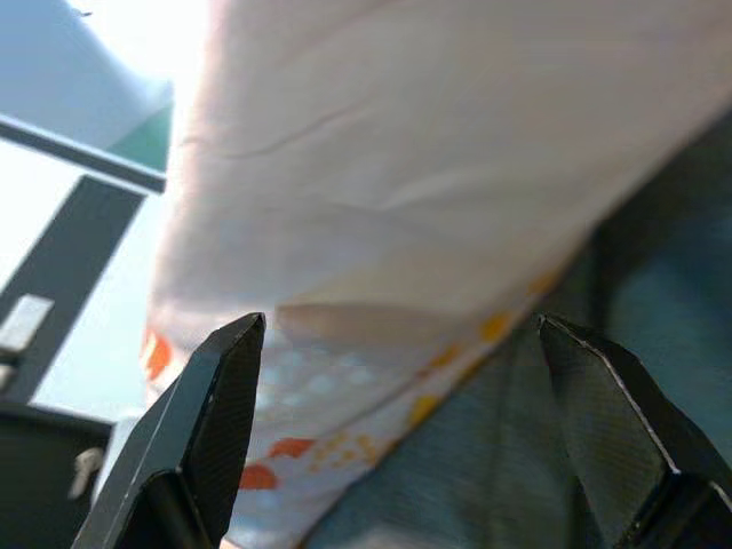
**How far is the surface at (165, 450) from where the picture was taken?**
6.8 centimeters

**From where this photo was taken, how far away is the surface at (606, 381)?**
8.3 centimeters

**depth of the surface at (162, 485)**
6.5 centimeters

**Camera-to-surface at (229, 483) range?**
8.2 centimeters

